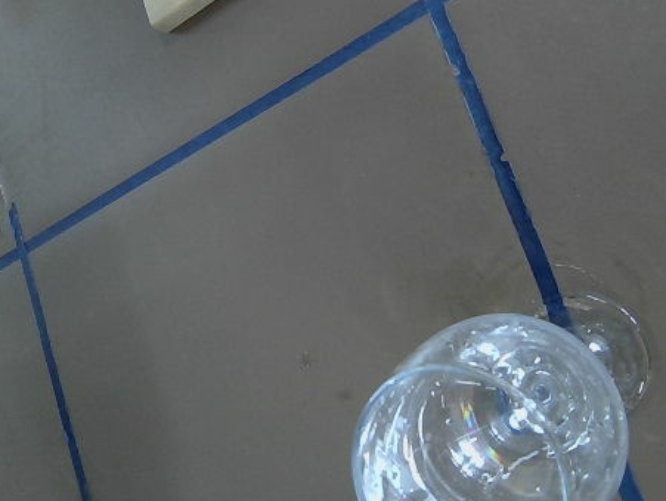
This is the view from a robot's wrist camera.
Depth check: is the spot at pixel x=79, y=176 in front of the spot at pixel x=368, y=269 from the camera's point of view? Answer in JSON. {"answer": false}
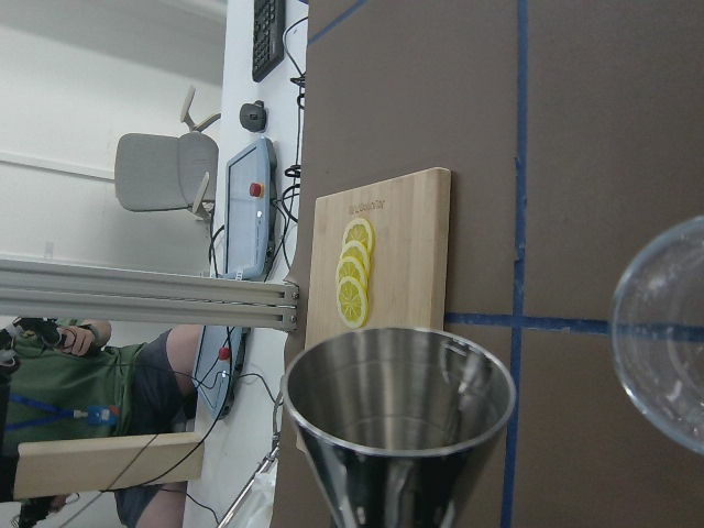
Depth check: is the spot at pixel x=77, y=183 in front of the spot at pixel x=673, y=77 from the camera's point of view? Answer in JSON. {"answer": false}
